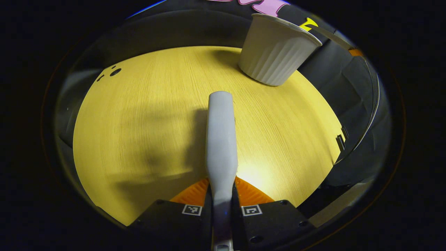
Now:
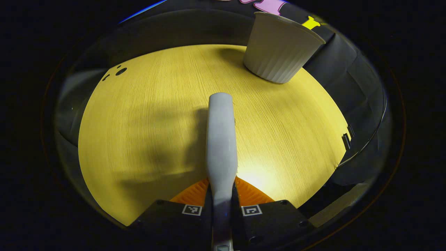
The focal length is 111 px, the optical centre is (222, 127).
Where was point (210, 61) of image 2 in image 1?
[204, 63]
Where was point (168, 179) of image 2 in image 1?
[162, 182]
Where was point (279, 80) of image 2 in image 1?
[273, 83]
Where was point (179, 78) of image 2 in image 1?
[173, 80]
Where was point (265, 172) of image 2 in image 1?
[260, 174]
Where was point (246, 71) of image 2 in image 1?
[241, 74]
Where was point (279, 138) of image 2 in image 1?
[273, 141]
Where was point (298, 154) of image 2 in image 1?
[292, 156]
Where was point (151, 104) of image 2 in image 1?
[145, 106]
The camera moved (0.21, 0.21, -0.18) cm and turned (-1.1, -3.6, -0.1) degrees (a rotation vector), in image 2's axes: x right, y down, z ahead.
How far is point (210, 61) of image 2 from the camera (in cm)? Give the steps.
Match in image 1: (204, 63)
Lens distortion: too large to triangulate
Depth by eye ≈ 28.6 cm
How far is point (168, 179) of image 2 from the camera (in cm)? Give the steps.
Match in image 1: (162, 182)
Lens distortion: too large to triangulate
Depth by eye ≈ 14.1 cm
